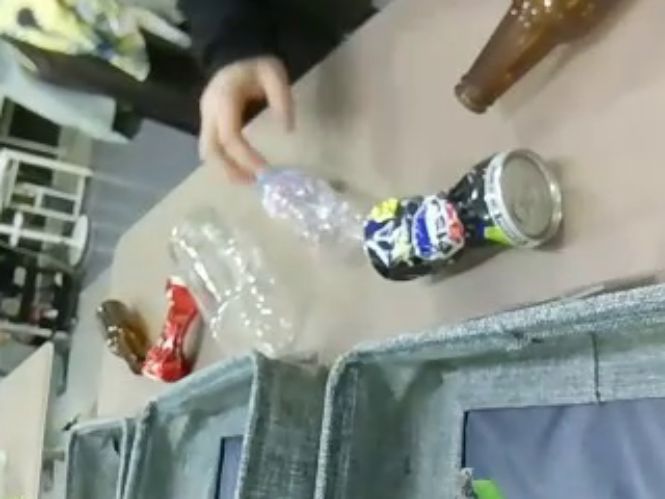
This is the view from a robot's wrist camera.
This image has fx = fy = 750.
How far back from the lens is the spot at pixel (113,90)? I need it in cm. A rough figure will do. 126cm or so.
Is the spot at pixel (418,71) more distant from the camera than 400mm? Yes
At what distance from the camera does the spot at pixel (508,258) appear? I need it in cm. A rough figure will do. The depth is 47cm.
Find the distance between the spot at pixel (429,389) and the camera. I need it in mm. It's roughly 469mm from the lens.
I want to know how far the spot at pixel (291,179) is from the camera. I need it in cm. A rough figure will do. Maybe 64cm.
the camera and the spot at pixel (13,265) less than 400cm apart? No
